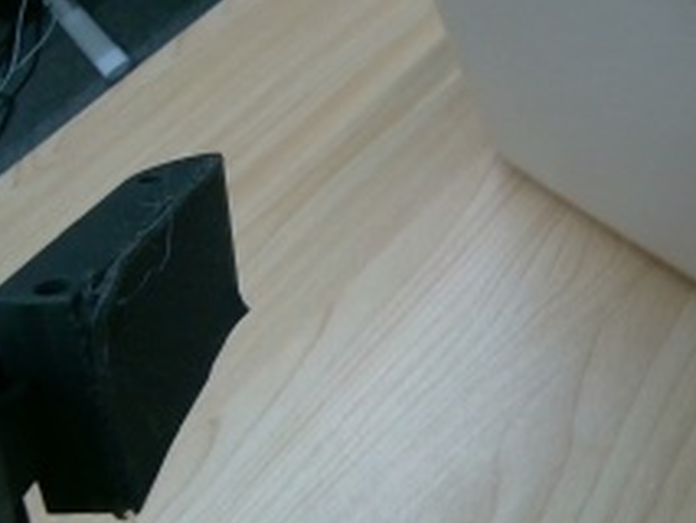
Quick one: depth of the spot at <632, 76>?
Approximately 17.6 centimeters.
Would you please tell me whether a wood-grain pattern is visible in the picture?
Yes, it is.
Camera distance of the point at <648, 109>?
Its depth is about 18.3 centimeters.
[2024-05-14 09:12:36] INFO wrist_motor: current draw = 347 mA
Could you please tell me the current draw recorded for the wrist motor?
347 mA
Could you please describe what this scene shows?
A black gripper part reaches in from the left over a light wood-grain surface. A plain, pale grey object stands at the upper right. Beyond the edge of the surface, at the upper left, there is a dark area with some cables and a light-coloured bar.
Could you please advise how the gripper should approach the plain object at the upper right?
Slowly and gently, avoiding a bump.
